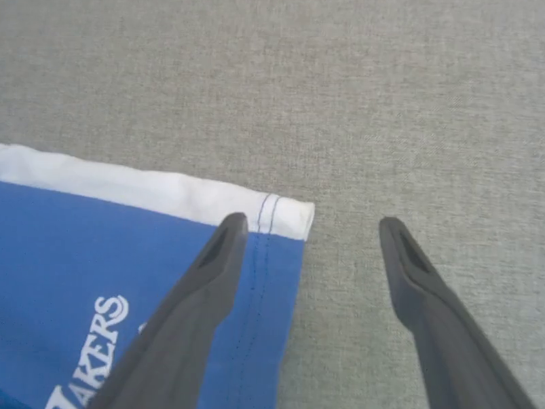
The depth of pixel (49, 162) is 6.1 in.
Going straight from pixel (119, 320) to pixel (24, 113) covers 4.5 in.
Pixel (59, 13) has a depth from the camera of 7.1 in.
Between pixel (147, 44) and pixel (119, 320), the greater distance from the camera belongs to pixel (147, 44).
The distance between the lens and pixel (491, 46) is 5.9 in.
